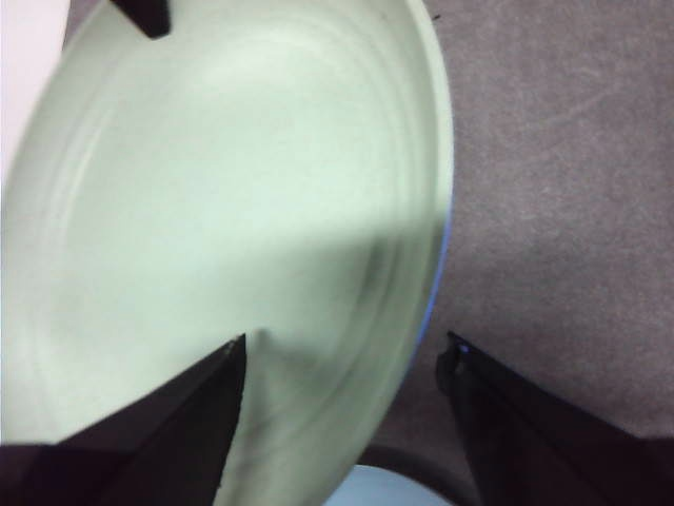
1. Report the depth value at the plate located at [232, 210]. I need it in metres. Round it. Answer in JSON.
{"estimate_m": 0.17}
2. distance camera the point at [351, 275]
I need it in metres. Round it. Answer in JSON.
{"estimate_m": 0.14}
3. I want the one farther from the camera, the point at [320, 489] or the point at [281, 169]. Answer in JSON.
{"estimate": "point at [281, 169]"}
